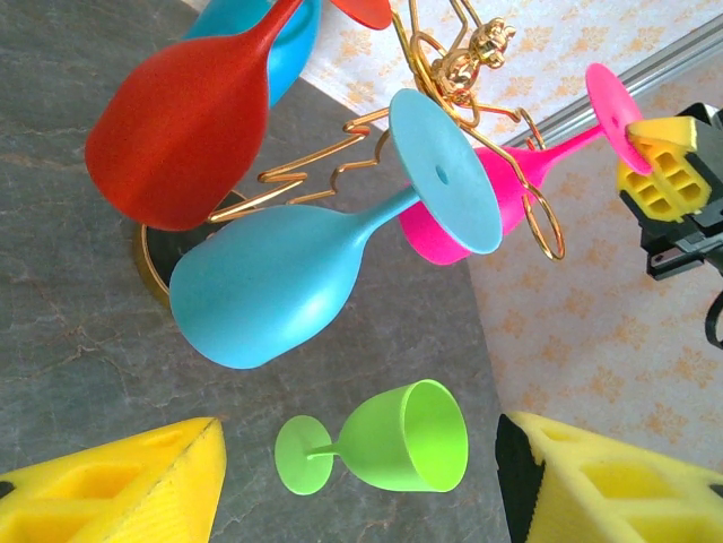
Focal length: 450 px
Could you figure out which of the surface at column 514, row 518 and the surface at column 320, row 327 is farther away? the surface at column 320, row 327
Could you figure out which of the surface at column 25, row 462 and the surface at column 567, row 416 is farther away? the surface at column 567, row 416
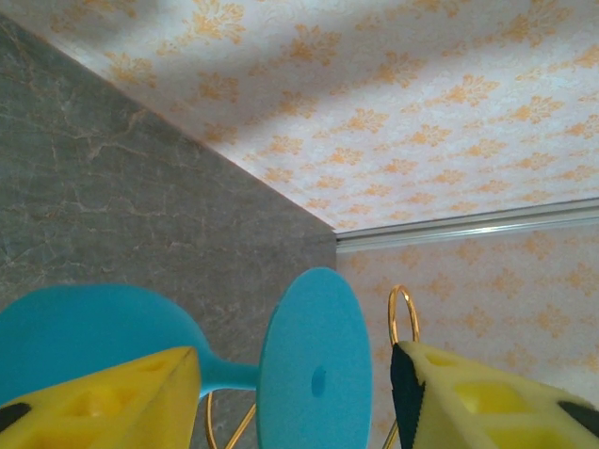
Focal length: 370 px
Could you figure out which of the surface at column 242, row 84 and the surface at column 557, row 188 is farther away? the surface at column 557, row 188
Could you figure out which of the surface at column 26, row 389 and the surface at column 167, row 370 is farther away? the surface at column 26, row 389
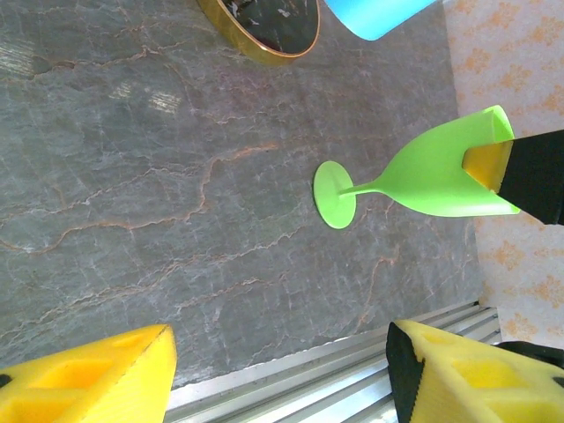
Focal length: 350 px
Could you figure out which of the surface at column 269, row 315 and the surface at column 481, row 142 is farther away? the surface at column 269, row 315
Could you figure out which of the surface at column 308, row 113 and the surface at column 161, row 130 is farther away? the surface at column 308, row 113
